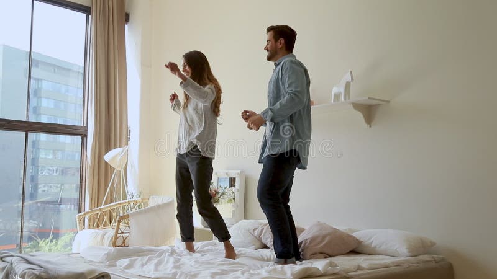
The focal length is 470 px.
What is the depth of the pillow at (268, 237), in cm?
288.5
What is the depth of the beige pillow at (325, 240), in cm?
258.2
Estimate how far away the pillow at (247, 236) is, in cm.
302.7
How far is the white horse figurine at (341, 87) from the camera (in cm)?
313.3
